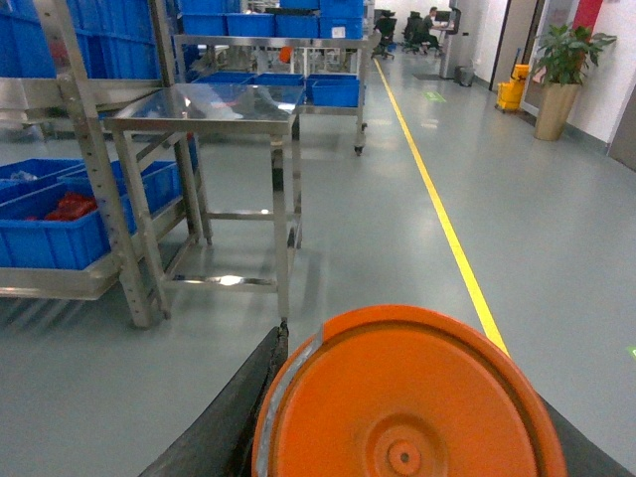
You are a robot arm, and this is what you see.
Seen from the camera, which is farther off, the point at (120, 54) or the point at (97, 80)? point at (120, 54)
How far away does the point at (53, 323) sit from the point where this was shot in metres? Just the number. 1.55
Need the closer of the point at (21, 43) and the point at (302, 412) to the camera. point at (302, 412)
